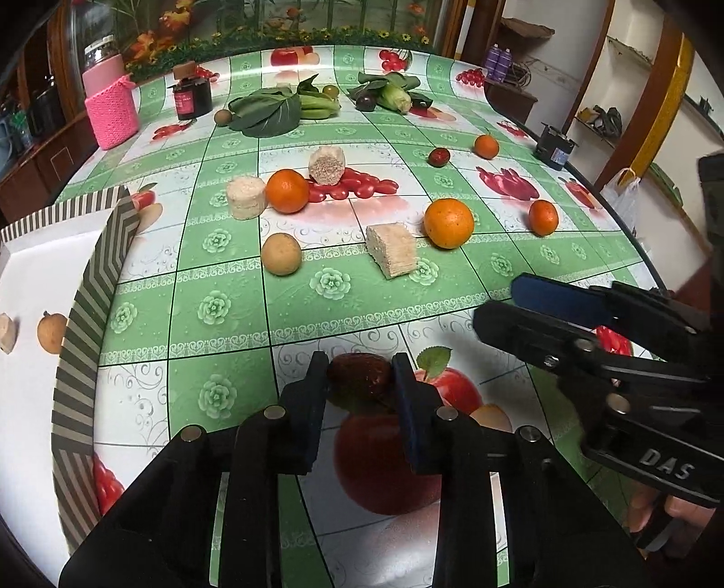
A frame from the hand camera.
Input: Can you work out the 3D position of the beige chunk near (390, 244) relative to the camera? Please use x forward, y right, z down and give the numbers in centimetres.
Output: 15.0, 1.7, -2.8
